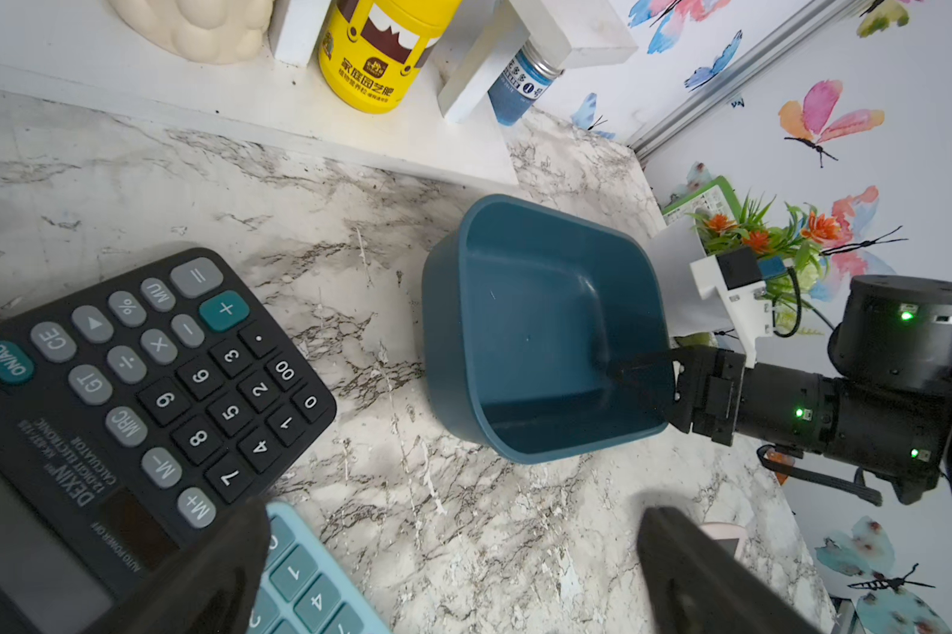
Query: What's the fingertip-to-target distance if the target is the dark teal storage box @ (540, 285)? Tell me briefly.
Result: The gap from the gripper tips to the dark teal storage box @ (540, 285) is around 29.7cm.
Query: Could you estimate how far the black calculator @ (141, 400) is from the camera? Tell me briefly.
Result: Looking through the camera, the black calculator @ (141, 400) is about 17.9cm away.
Query: What lateral offset separates the black calculator @ (141, 400) from the gripper's fingertips? Tell me briefly.
Result: Taken left-right from the claw, the black calculator @ (141, 400) is located 13.9cm left.
